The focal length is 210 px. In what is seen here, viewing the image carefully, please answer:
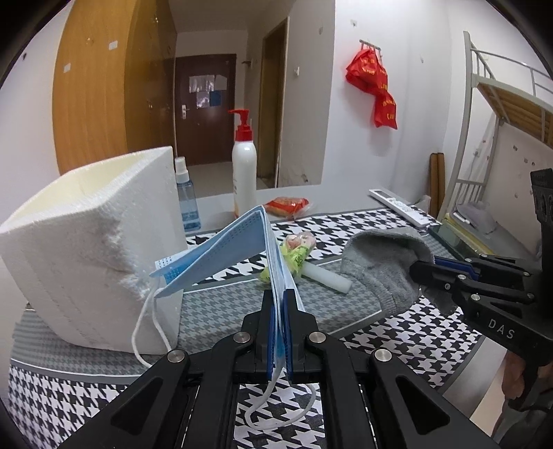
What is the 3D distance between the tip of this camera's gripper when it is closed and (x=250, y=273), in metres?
0.151

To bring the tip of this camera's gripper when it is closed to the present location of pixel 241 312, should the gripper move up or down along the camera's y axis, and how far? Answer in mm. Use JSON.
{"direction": "down", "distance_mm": 45}

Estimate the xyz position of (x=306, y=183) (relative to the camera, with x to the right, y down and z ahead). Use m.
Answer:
(0.226, -0.448, 1.640)

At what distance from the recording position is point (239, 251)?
0.499 feet

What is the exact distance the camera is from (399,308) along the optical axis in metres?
0.137

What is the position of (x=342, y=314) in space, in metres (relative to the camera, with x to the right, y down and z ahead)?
(0.073, 0.085, 0.225)

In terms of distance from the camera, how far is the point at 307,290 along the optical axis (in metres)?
0.255

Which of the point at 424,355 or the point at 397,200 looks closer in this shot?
the point at 424,355

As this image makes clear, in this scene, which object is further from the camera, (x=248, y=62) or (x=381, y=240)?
(x=248, y=62)

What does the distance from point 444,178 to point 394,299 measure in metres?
2.494

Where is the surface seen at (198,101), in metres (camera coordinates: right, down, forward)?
(-1.325, -2.306, 2.808)

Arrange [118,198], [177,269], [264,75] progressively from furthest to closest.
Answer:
[264,75] > [177,269] > [118,198]

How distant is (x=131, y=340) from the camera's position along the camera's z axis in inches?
5.67

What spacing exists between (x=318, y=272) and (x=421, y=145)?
2.077 m

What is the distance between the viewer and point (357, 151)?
1.383 m

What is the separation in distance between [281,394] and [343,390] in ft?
0.434

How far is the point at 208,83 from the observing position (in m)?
2.682

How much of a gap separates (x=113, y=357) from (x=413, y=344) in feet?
1.085

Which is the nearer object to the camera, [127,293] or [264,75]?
[127,293]

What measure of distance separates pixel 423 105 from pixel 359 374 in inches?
86.77

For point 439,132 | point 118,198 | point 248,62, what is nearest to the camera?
point 118,198

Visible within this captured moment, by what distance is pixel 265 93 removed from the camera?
2201mm

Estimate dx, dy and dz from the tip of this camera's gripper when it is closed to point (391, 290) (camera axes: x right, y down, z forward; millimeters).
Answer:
(85, 4, 11)

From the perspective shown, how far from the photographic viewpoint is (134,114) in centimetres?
100.7

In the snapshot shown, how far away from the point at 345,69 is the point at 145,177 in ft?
4.812

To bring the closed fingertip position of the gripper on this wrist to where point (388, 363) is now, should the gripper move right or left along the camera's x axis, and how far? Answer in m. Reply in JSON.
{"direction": "right", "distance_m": 0.040}

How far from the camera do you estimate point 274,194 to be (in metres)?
0.498
